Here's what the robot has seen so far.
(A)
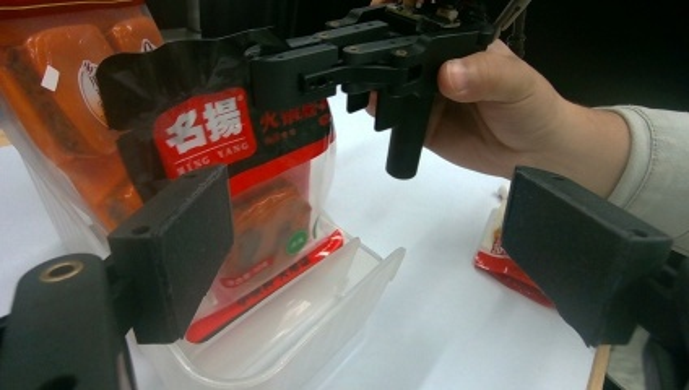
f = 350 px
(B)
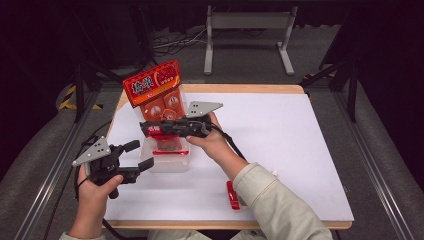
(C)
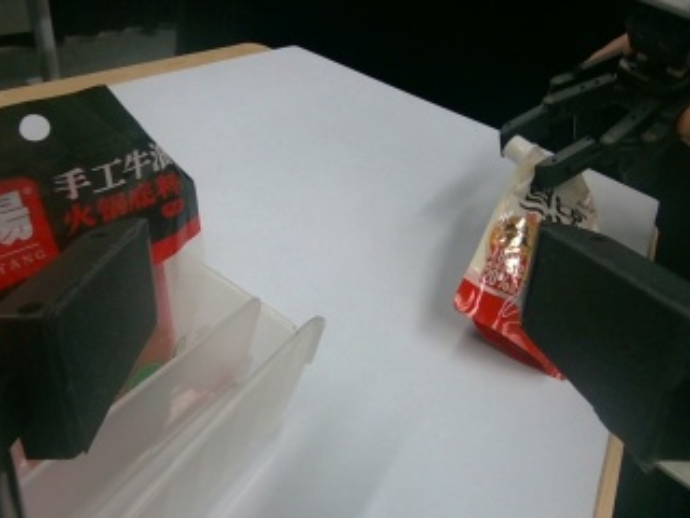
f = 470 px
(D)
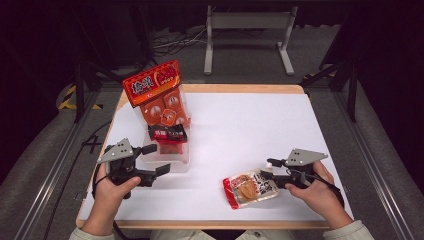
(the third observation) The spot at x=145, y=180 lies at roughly 0.166 meters from the camera.
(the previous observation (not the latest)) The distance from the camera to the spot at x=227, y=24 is 1.359 meters.
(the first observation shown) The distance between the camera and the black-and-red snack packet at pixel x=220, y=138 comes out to 0.153 meters.
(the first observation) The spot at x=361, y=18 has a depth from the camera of 0.204 meters.
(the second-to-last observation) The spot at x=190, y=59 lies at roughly 0.603 meters from the camera.
